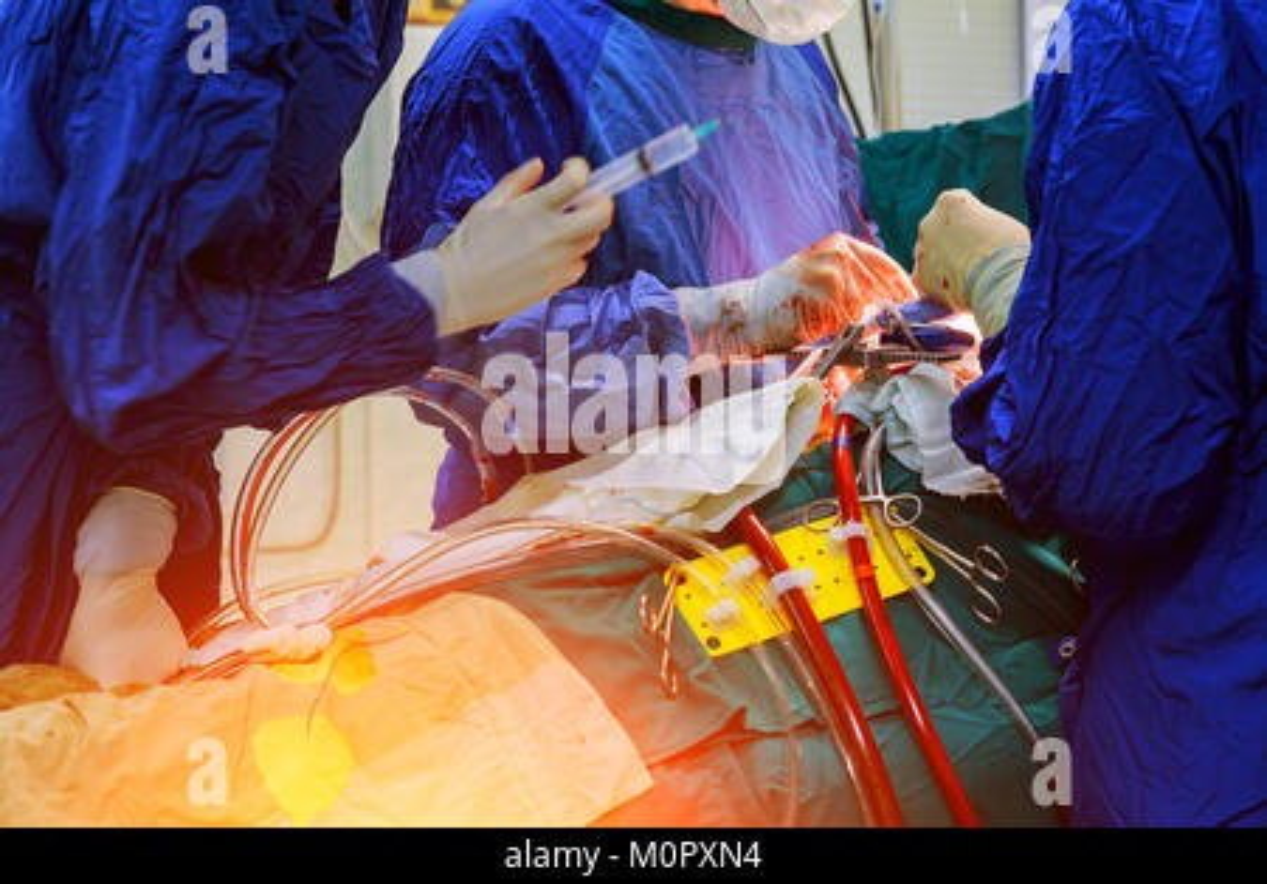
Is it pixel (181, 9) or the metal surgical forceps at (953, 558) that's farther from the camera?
The metal surgical forceps at (953, 558) is further away.
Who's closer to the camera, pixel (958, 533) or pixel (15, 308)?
Pretty sure it's pixel (15, 308).
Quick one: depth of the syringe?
1.64 m.
